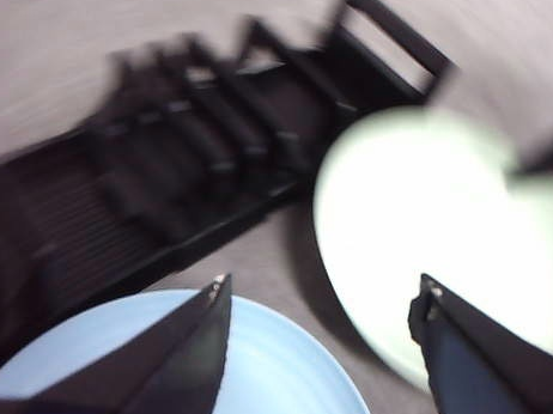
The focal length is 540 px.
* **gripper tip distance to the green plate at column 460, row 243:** 0.29 metres
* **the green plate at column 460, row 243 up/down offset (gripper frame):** down: 0.11 metres
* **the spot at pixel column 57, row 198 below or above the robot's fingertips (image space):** above
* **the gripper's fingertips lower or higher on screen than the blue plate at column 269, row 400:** higher
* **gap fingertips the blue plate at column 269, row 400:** 0.19 metres
